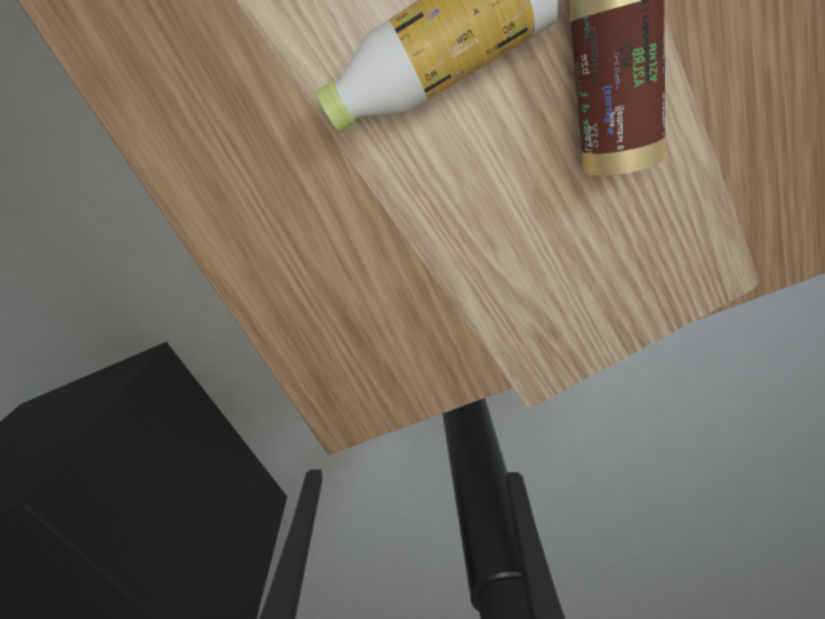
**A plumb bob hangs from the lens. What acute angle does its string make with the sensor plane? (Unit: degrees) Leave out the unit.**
64

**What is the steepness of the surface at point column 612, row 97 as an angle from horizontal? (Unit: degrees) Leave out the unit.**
32

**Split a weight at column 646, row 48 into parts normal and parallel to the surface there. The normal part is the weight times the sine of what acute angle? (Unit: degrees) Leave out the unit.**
77

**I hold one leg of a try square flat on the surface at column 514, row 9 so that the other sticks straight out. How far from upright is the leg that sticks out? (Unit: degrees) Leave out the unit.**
16

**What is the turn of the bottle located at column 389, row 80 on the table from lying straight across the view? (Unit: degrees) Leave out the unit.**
29

